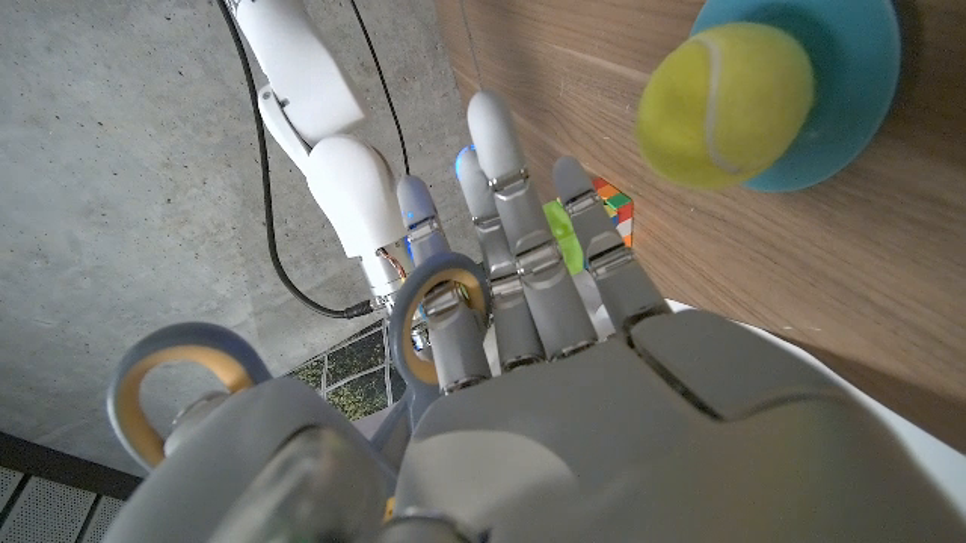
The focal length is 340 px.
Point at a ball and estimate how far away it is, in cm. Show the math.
Location: (729, 91)
Edge pixels: (673, 53), (777, 158)
Size in the image = sqrt((777 - 673)**2 + (158 - 53)**2) = 148 px
True size ~ 6.1 cm
Depth = focal length * true size / size in the image = 340 * 6.1 / 148 = 14.0 cm
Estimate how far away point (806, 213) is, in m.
0.177
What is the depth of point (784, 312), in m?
0.214
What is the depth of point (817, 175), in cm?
15.5
